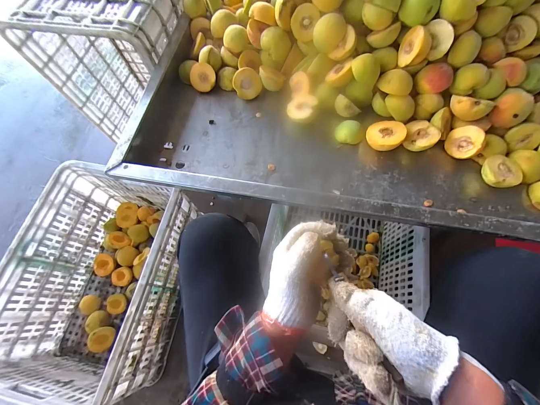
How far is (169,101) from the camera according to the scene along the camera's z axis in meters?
0.57

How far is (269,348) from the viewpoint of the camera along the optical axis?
0.28m

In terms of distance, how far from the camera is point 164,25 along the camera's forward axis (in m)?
0.58

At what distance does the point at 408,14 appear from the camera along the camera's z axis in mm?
436

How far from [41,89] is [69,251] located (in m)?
0.91

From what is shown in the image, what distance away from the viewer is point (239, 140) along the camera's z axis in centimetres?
52.9

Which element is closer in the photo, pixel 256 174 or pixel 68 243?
pixel 256 174

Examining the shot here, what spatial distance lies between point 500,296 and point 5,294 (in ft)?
3.24

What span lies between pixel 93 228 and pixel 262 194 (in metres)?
0.71

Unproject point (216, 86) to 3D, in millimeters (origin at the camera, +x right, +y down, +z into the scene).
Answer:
(-125, -270, 582)

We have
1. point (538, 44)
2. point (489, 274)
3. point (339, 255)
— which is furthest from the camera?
point (538, 44)

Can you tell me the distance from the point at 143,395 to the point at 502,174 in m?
1.02

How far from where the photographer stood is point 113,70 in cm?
85.7

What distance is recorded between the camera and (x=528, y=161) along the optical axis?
0.45m

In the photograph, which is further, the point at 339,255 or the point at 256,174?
the point at 256,174

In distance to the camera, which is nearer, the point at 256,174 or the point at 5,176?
the point at 256,174

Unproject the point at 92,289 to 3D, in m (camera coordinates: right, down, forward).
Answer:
(-0.586, 0.285, 0.828)

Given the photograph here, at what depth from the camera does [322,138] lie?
1.733 ft

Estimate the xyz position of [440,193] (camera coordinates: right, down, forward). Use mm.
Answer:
(313, -16, 461)

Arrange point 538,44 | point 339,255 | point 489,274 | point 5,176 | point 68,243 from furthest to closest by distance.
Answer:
point 5,176 → point 68,243 → point 538,44 → point 489,274 → point 339,255

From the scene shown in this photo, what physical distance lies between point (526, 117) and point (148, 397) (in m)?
1.12

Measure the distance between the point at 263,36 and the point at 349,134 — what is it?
274mm

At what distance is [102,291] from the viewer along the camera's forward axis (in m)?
0.83
